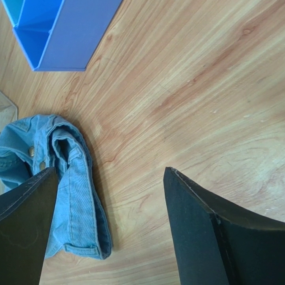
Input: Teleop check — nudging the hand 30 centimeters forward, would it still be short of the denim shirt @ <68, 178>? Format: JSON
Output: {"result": false}
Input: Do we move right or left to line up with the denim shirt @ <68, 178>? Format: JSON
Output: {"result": "left"}
